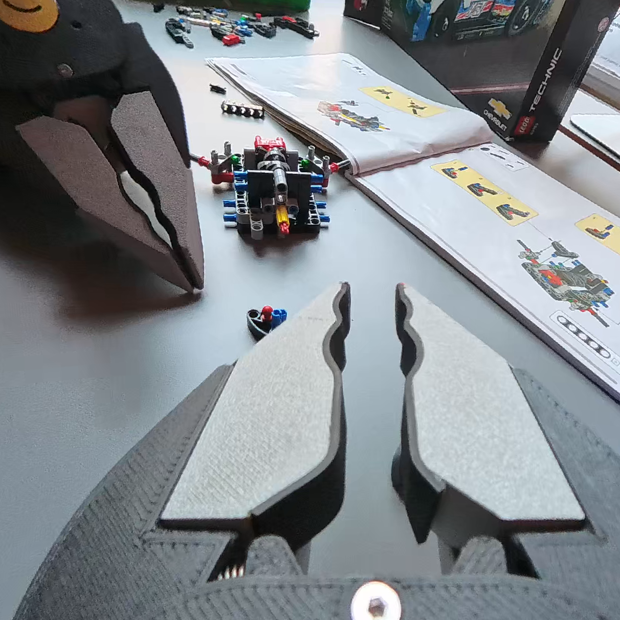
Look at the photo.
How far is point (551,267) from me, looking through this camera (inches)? 11.2 inches from the camera.
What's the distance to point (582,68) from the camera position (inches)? Its depth is about 15.5 inches.
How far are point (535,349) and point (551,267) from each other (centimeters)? They're about 8.5 centimeters apart.
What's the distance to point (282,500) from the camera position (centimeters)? Looks like 6.6 centimeters.
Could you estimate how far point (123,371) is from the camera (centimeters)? 21.1 centimeters.
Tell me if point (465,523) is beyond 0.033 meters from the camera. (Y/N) Y
